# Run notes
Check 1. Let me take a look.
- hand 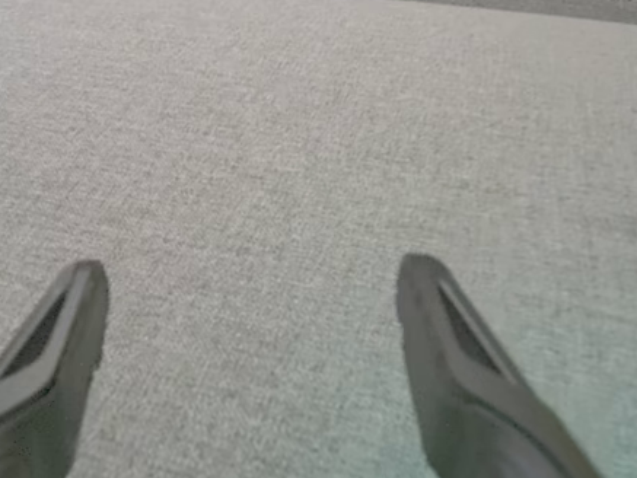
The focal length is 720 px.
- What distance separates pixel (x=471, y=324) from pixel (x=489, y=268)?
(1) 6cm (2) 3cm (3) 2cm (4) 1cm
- (1)
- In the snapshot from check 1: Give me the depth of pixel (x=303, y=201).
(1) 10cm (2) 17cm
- (2)
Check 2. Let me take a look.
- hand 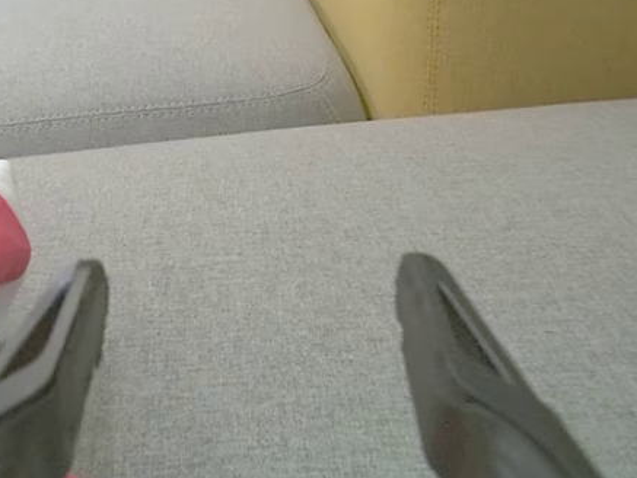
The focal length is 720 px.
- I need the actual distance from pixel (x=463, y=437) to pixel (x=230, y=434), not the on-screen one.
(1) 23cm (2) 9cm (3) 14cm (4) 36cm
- (3)
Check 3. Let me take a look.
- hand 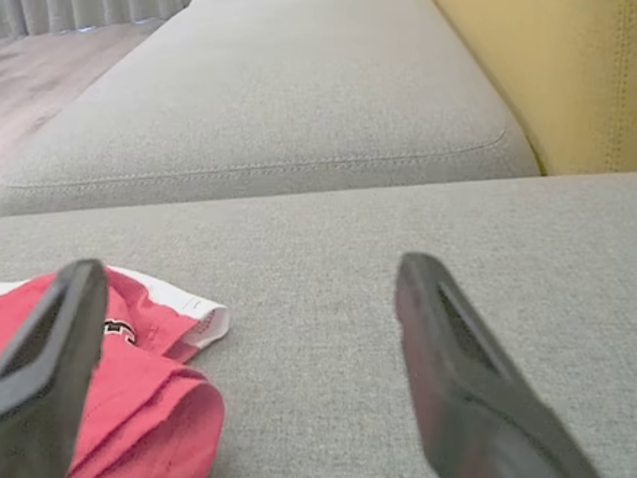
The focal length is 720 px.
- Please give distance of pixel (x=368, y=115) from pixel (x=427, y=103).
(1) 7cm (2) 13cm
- (1)
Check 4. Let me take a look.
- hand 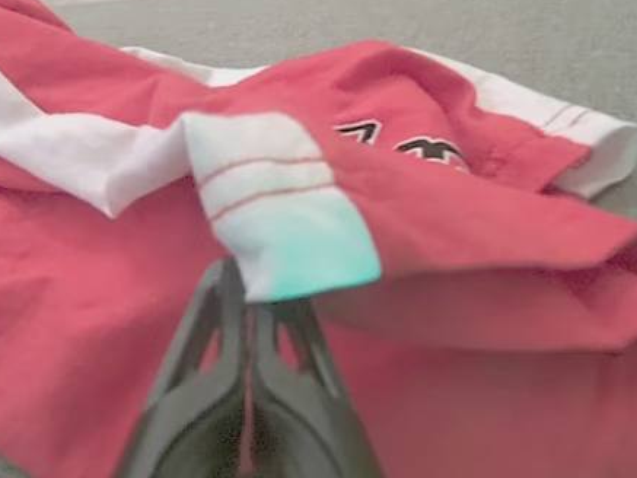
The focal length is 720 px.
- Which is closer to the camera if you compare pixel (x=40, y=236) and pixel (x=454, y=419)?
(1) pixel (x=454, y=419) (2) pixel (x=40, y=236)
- (1)
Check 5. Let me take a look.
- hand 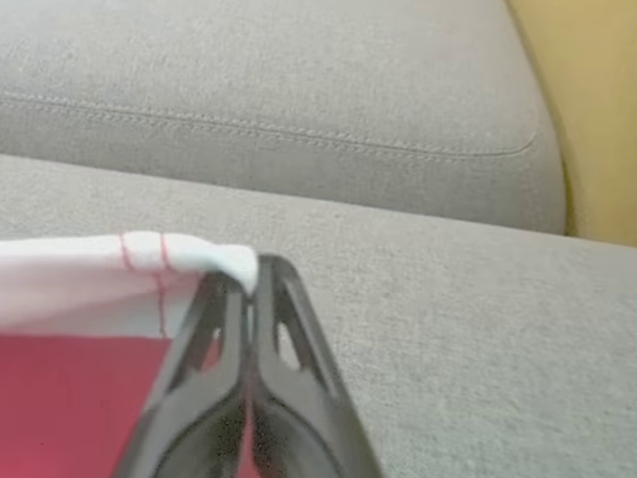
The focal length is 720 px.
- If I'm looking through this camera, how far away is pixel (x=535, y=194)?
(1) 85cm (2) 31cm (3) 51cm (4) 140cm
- (3)
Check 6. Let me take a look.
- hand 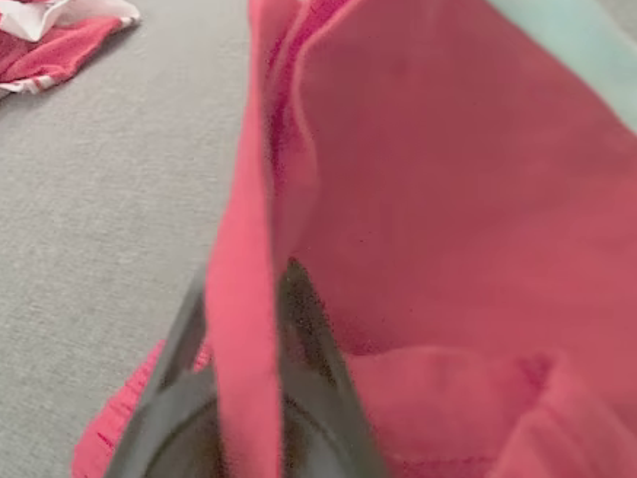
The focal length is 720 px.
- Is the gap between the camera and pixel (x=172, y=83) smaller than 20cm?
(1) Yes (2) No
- (2)
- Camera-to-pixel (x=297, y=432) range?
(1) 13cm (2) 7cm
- (2)
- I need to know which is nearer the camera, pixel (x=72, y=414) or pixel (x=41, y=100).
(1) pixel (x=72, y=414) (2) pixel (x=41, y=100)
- (1)
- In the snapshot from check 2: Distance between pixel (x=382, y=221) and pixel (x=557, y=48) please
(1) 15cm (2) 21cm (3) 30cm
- (3)
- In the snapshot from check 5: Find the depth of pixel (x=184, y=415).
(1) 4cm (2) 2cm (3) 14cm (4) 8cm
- (4)
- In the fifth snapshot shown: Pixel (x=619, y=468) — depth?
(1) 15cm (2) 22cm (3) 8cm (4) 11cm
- (2)
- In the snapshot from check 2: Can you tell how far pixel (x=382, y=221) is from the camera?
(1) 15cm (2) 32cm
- (2)
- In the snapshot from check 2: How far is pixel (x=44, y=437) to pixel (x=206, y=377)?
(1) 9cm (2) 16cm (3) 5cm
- (2)
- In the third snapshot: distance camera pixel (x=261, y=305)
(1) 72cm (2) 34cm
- (2)
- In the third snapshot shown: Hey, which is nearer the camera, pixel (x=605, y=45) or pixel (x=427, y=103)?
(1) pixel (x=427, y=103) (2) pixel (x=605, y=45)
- (2)
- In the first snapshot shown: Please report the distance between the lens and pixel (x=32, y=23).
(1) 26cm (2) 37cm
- (1)
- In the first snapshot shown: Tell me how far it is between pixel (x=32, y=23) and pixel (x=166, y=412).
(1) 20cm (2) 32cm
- (1)
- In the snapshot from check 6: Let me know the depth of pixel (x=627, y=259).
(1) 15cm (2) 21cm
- (1)
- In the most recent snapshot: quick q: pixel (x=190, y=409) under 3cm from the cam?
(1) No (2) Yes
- (1)
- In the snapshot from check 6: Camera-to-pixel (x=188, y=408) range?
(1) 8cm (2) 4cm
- (1)
